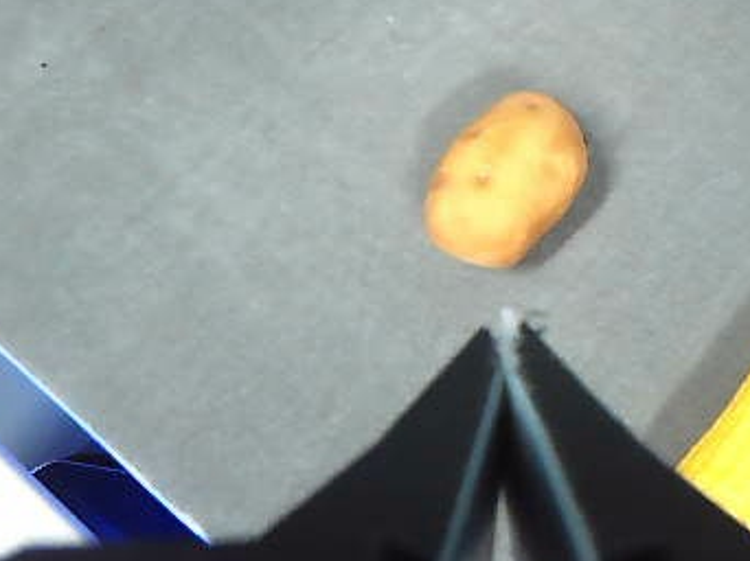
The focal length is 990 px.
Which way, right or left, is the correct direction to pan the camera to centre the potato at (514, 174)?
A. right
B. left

A

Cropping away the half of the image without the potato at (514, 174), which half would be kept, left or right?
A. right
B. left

A

